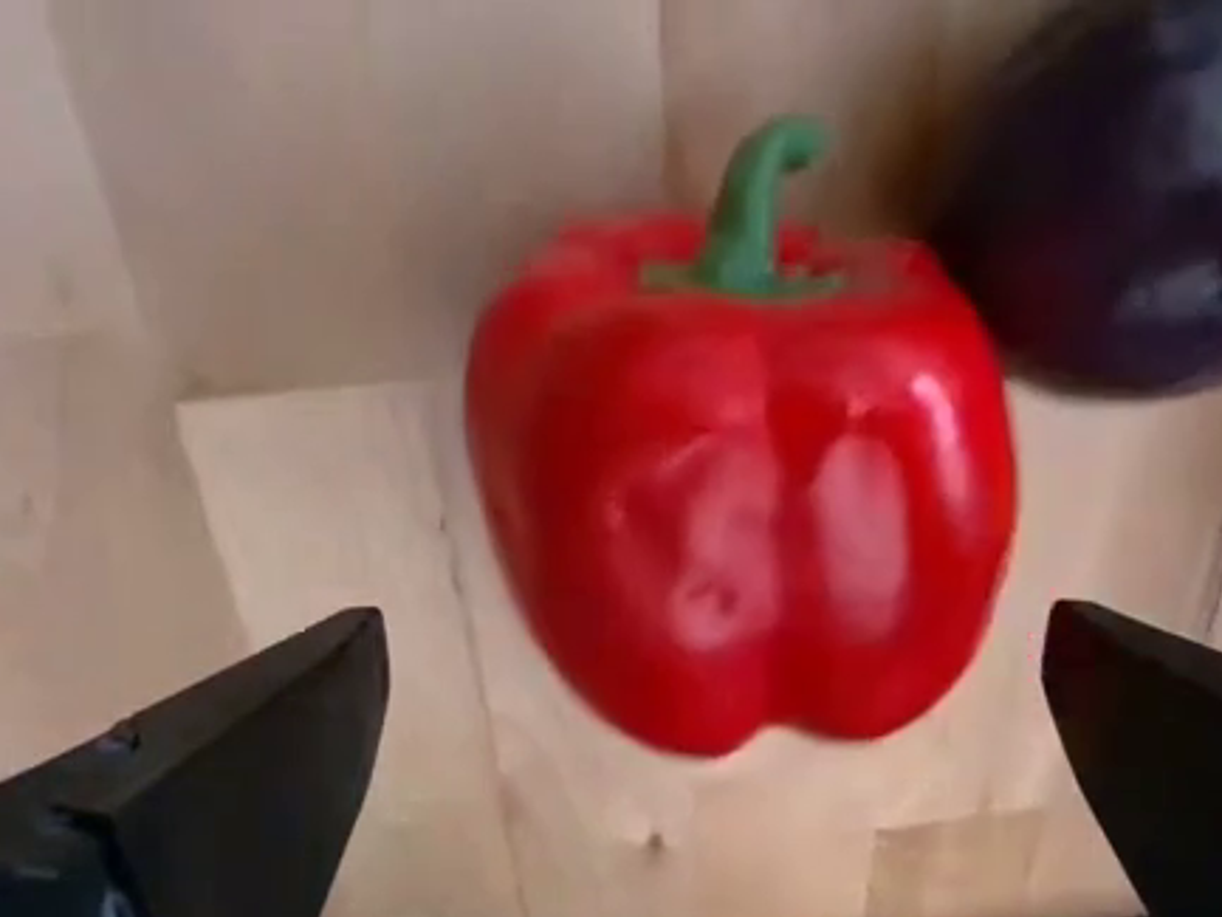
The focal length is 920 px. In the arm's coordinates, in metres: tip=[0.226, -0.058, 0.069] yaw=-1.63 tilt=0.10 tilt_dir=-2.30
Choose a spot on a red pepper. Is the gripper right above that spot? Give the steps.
Red pepper: at (735, 481)
Where the gripper would land: (694, 630)
Offset right in the image ≈ 0.004 m
Offset up in the image ≈ 0.020 m
Image right, in the arm's axes = (cos(yaw), sin(yaw)) = (cos(-1.63), sin(-1.63)) = (-0.059, -0.998)
Image up, in the arm's axes = (-sin(yaw), cos(yaw)) = (0.998, -0.059)
Move = offset right × image right + offset up × image up = 0.004 × (-0.059, -0.998) + 0.020 × (0.998, -0.059) = (0.020, -0.005) m
New position = tip + move = (0.226, -0.058) + (0.020, -0.005) = (0.246, -0.063) m
Length of the move = √(0.020² + (-0.005)²) = 0.021 m
Lined up (within 0.02 m)? 0.021 ≥ 0.02, so no
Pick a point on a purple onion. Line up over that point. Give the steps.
Purple onion: at (1186, 170)
Where the gripper would land: (694, 630)
Offset right in the image ≈ 0.068 m
Offset up in the image ≈ 0.053 m
Image right, in the arm's axes = (cos(yaw), sin(yaw)) = (cos(-1.63), sin(-1.63)) = (-0.059, -0.998)
Image up, in the arm's axes = (-sin(yaw), cos(yaw)) = (0.998, -0.059)
Move = offset right × image right + offset up × image up = 0.068 × (-0.059, -0.998) + 0.053 × (0.998, -0.059) = (0.049, -0.071) m
New position = tip + move = (0.226, -0.058) + (0.049, -0.071) = (0.275, -0.129) m
Length of the move = √(0.049² + (-0.071)²) = 0.086 m
Lined up before moving (within 0.02 m)? 0.086 ≥ 0.02, so no
